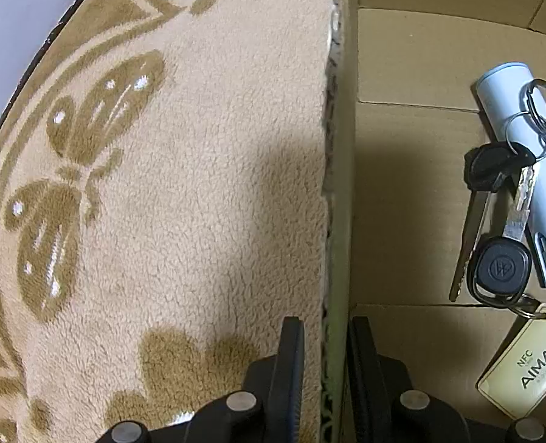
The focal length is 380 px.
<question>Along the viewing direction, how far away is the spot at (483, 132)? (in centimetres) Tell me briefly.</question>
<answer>In this image, the depth of the spot at (483, 132) is roughly 16.2cm.</answer>
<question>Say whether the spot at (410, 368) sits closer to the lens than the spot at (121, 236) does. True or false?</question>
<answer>True.</answer>
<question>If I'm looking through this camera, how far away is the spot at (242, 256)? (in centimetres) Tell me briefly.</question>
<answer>Relative to the camera, the spot at (242, 256) sits at a depth of 18.0cm.</answer>
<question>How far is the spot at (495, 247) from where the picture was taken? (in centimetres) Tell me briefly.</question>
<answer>Along the camera's viewing axis, the spot at (495, 247) is 13.8cm out.</answer>
